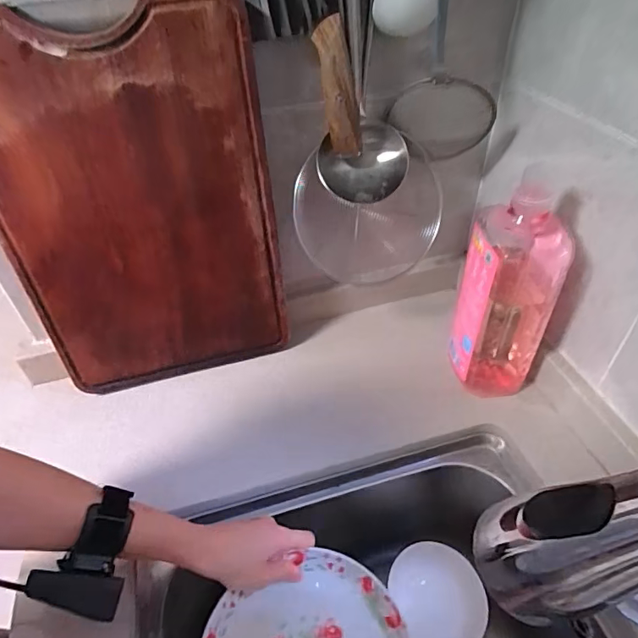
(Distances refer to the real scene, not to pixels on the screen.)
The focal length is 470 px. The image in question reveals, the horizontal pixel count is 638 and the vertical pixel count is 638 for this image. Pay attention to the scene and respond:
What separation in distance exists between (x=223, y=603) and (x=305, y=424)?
19.7cm

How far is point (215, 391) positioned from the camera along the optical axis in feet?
1.925

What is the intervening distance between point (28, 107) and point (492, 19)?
1.462 ft

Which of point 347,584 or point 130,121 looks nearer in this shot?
point 130,121

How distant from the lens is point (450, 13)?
0.461 m

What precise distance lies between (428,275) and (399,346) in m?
0.141

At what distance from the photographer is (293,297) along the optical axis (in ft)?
2.042

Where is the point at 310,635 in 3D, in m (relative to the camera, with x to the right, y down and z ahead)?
(-0.008, 0.296, 0.442)

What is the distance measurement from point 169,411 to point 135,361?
73 mm

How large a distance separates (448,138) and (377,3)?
0.539 feet

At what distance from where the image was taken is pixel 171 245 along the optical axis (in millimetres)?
496

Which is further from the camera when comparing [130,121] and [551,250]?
[551,250]

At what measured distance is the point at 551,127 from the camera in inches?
19.45

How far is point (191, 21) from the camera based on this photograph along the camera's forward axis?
388 millimetres

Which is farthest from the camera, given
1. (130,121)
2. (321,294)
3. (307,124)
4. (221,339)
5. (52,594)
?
(321,294)

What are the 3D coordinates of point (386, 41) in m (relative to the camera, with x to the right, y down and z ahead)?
(0.066, -0.274, 0.467)

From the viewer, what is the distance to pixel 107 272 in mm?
499

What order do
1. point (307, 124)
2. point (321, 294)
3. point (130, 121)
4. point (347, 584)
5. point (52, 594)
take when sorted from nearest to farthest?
point (52, 594), point (130, 121), point (347, 584), point (307, 124), point (321, 294)

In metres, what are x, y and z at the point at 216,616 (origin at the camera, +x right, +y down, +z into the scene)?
(-0.092, 0.265, 0.421)

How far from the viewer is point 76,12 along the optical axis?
14.69 inches

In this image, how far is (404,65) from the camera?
0.473 meters

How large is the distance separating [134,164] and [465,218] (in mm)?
434

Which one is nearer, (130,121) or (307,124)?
(130,121)
